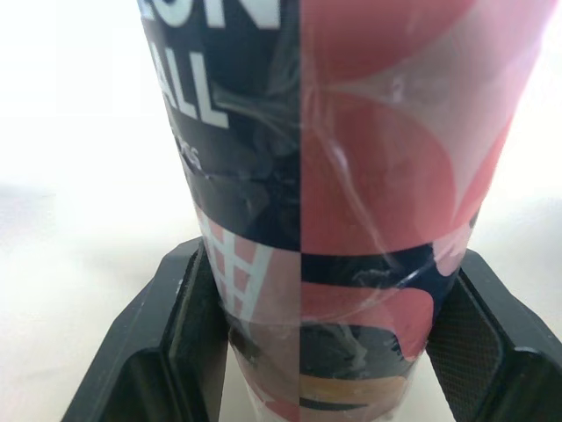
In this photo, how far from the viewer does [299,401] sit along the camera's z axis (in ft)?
0.22

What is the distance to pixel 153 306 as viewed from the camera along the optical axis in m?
0.06

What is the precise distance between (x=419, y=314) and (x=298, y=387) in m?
0.03

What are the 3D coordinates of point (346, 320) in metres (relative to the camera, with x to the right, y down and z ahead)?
(0.011, 0.018, 0.056)

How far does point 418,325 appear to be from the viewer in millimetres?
62

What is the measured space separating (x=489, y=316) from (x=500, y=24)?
4.6 centimetres

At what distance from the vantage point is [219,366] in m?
0.07

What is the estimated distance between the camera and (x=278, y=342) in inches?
2.40

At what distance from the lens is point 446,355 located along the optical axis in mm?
69

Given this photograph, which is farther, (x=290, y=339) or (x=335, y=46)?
(x=290, y=339)

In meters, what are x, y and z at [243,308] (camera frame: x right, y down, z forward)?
(-0.007, 0.017, 0.061)

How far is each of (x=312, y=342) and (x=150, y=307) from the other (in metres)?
0.03

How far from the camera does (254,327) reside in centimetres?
6.2

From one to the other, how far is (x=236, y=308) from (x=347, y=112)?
1.53 inches

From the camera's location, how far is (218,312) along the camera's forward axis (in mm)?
69

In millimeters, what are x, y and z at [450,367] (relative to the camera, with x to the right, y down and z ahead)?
(34, 31, 68)

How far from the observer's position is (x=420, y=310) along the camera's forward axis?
0.198ft

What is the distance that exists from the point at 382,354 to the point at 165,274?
4.3 cm
